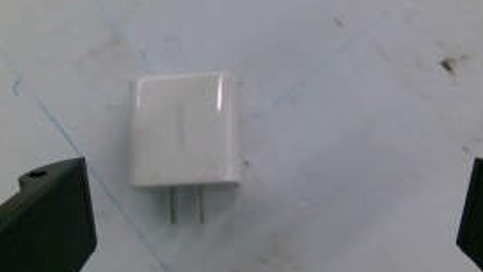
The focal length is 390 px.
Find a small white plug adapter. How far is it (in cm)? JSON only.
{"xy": [185, 130], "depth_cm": 16.0}
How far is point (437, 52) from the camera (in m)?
0.191
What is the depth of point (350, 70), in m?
0.191
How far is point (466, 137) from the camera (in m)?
0.183
